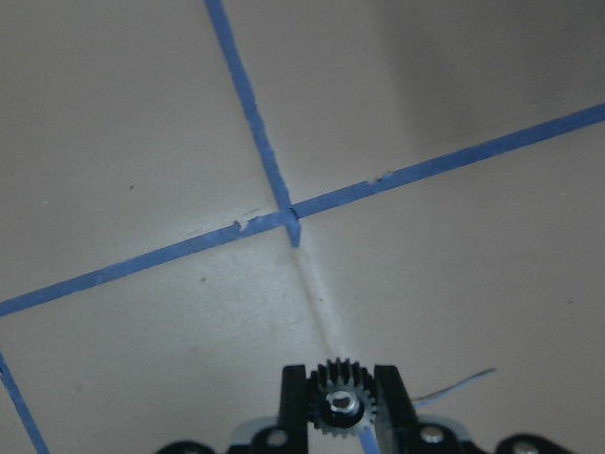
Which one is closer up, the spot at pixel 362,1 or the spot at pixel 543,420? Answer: It looks like the spot at pixel 362,1 is nearer.
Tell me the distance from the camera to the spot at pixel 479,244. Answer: The camera is 12.1 inches from the spot at pixel 479,244.
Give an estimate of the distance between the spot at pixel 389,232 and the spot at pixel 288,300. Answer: About 3.2 inches, straight-line.
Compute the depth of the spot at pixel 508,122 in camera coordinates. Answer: 11.4 inches from the camera.
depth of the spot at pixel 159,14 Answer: Estimated at 11.5 inches.
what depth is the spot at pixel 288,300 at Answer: Around 12.8 inches.
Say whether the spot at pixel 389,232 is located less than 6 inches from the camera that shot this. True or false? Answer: False
